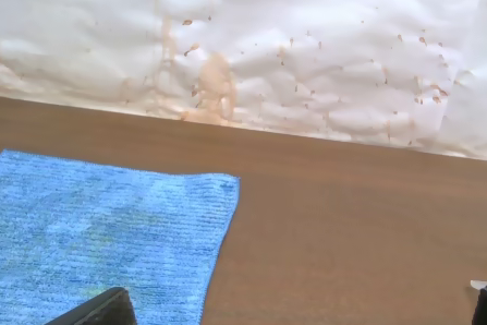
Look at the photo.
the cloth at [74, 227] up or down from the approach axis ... down
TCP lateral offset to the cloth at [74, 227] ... 23.2 centimetres to the left
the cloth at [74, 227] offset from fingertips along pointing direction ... 20.2 centimetres
